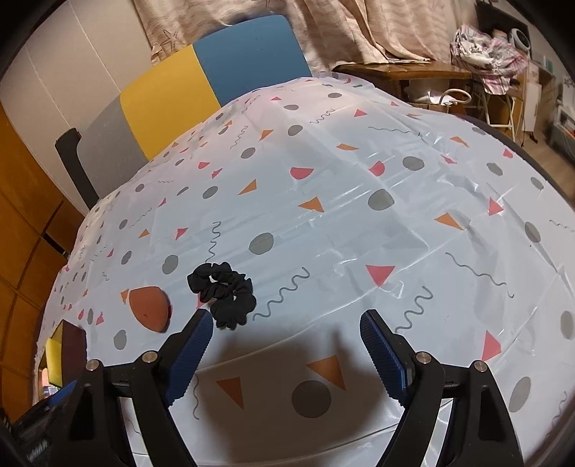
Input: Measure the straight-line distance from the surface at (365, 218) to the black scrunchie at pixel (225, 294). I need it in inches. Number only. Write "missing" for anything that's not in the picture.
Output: 6.2
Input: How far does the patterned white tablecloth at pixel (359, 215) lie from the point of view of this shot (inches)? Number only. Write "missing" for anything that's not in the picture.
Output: 8.8
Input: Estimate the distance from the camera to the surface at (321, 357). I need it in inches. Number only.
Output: 6.3
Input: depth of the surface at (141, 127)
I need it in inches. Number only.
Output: 25.8
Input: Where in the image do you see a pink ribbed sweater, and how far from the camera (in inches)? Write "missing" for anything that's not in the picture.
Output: missing
